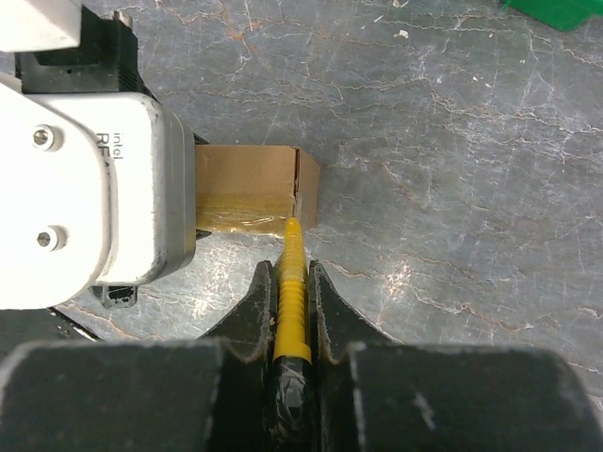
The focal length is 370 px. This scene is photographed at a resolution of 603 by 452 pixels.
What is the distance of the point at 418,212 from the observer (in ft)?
0.933

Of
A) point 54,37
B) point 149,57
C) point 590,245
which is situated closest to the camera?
point 54,37

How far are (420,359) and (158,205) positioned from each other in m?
0.061

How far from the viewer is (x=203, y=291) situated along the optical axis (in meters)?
0.318

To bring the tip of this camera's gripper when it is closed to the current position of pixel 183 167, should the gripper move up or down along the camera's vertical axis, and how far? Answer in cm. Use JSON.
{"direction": "up", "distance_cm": 3.3}

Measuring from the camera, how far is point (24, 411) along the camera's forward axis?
1.24 inches

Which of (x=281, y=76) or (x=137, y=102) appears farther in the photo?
(x=281, y=76)

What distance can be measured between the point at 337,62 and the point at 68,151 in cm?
26.0

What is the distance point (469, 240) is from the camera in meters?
0.279

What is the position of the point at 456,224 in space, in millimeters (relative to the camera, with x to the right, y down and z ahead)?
(119, -1, 280)

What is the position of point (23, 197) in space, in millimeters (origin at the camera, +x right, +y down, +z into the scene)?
(-55, -6, 73)

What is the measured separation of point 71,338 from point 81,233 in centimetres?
33.7

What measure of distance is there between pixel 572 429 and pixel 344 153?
0.274m

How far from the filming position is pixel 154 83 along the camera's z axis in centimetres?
32.0

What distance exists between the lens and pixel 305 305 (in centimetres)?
11.3

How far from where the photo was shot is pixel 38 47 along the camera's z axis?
68 millimetres

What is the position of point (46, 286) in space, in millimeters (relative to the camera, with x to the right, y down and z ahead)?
(-51, 12, 73)

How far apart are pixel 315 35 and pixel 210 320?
9.95 inches

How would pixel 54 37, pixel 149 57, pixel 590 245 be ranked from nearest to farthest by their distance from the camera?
pixel 54 37, pixel 590 245, pixel 149 57

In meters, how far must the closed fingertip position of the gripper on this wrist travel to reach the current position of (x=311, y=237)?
0.151

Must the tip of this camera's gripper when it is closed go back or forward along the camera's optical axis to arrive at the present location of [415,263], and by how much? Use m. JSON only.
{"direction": "forward", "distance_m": 0.137}

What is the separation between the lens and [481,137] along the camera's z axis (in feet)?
0.901

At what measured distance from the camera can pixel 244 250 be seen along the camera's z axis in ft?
1.018

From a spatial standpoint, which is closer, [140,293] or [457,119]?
[457,119]

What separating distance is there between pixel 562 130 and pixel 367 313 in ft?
0.646

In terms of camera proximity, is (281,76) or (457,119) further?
(281,76)

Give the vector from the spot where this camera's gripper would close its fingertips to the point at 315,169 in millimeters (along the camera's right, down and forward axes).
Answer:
(13, -60, 118)
